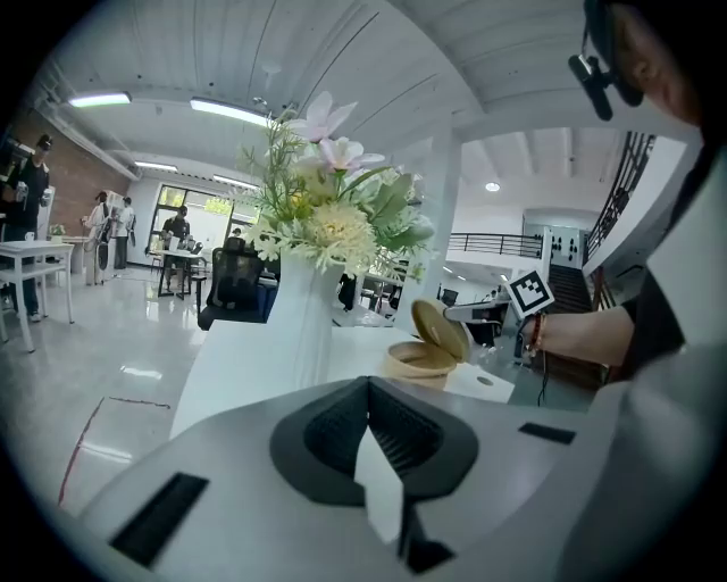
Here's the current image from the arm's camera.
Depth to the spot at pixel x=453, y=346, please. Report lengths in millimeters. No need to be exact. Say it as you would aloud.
Three hundred sixty-six millimetres.
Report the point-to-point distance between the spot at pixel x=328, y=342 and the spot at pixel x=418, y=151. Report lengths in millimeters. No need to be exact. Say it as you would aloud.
Two thousand four hundred three millimetres.
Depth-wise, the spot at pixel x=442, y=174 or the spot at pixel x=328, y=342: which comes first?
The spot at pixel x=328, y=342.
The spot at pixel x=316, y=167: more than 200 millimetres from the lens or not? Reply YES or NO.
NO.
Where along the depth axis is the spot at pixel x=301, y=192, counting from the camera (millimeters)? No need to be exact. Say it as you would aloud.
One hundred thirty-two millimetres.
